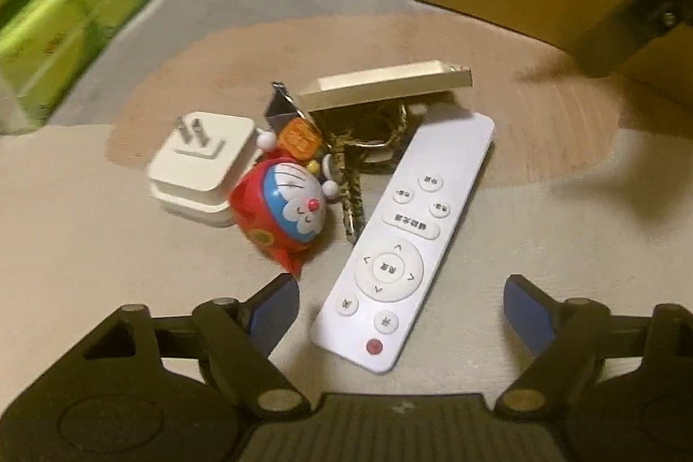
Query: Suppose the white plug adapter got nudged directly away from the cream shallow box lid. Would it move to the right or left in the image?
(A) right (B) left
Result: (B) left
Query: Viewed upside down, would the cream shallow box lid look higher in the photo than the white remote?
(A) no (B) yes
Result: (A) no
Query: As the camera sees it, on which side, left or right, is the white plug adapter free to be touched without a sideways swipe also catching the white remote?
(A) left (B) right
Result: (A) left
